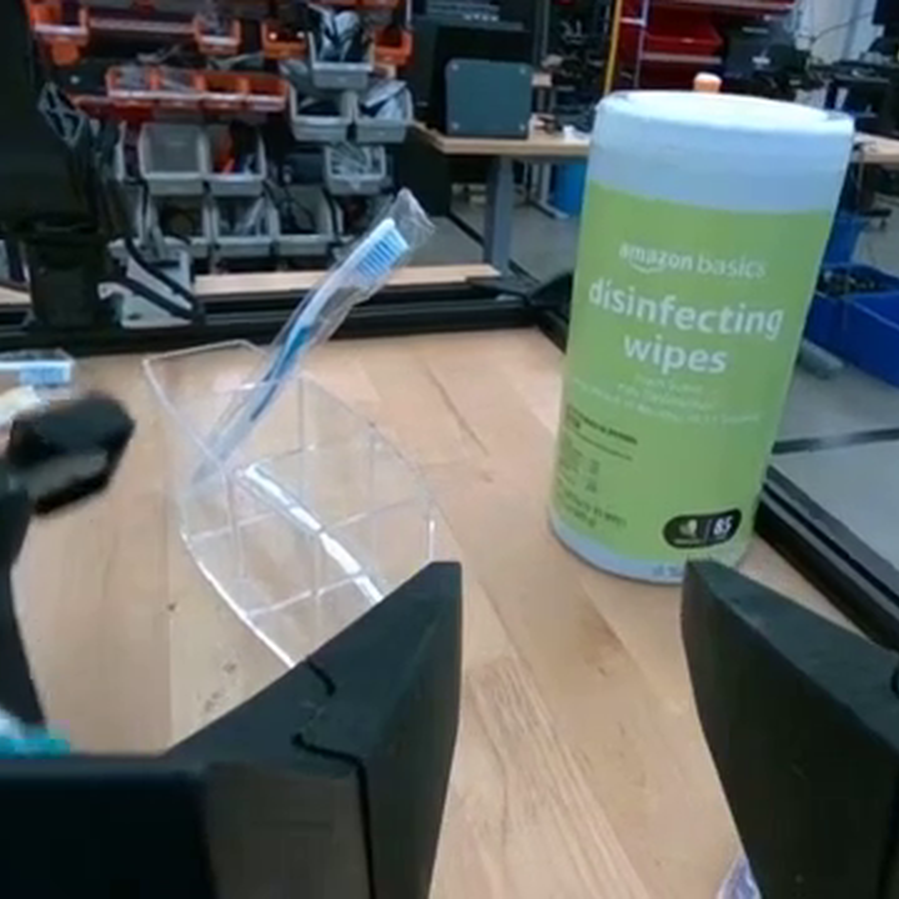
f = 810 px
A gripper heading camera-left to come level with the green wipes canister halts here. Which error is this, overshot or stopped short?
overshot
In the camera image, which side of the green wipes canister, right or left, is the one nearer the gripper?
left
